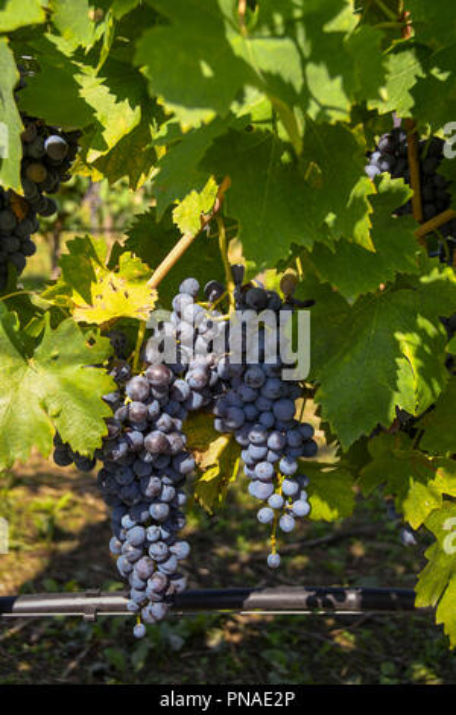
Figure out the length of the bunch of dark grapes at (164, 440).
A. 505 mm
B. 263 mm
B.
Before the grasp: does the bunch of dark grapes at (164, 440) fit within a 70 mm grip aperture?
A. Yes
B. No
B.
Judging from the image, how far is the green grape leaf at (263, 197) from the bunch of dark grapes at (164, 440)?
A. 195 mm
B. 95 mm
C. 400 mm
A.
